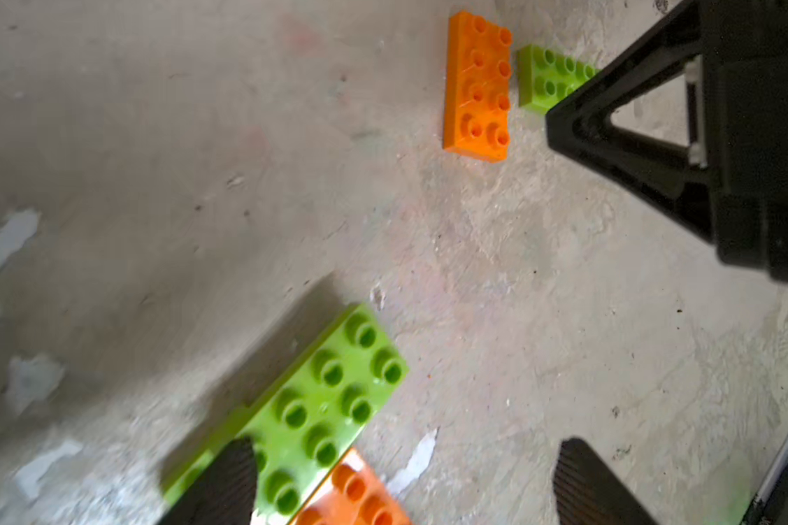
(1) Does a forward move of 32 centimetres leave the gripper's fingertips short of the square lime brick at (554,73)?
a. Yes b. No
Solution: b. No
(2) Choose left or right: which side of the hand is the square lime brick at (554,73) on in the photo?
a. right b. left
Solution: a. right
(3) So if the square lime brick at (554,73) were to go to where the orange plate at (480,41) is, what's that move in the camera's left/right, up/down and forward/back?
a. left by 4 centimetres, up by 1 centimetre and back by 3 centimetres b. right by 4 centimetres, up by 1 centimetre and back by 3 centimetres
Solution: a. left by 4 centimetres, up by 1 centimetre and back by 3 centimetres
